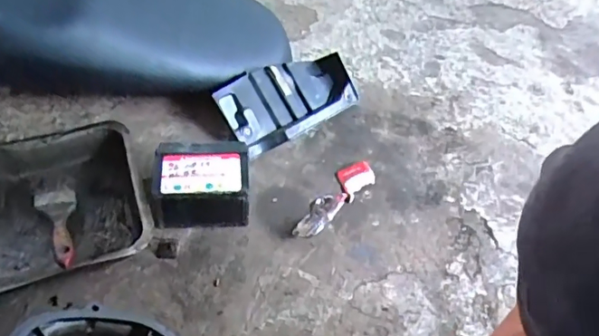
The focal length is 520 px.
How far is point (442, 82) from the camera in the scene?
857 mm

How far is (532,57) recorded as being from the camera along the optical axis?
3.075 feet

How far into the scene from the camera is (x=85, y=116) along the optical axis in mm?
737

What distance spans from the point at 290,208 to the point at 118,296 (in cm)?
22.6

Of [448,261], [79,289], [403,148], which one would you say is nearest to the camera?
[79,289]

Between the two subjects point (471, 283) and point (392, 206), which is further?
point (392, 206)

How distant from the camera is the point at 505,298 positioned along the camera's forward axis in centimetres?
60.0

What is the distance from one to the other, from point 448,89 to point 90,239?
1.912 ft

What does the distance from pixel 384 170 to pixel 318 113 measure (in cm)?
13.5

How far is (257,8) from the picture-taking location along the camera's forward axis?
0.845 meters

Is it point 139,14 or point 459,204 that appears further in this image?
point 139,14

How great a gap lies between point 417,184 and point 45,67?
542 mm

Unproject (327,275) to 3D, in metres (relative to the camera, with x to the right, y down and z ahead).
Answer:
(0.032, 0.125, 0.602)

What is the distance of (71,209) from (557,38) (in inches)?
34.73

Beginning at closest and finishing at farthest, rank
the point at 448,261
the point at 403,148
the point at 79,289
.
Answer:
the point at 79,289 → the point at 448,261 → the point at 403,148

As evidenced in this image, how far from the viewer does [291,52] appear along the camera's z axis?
2.901ft

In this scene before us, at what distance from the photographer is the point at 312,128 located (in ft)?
2.466

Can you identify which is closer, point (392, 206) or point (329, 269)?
point (329, 269)

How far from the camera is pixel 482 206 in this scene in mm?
685

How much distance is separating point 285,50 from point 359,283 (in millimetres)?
442

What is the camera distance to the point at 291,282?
0.592m

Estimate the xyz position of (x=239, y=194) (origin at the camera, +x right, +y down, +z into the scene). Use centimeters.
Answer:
(-6.9, 3.0, 59.4)

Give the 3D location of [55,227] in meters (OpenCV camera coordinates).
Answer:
(-0.261, 0.064, 0.554)
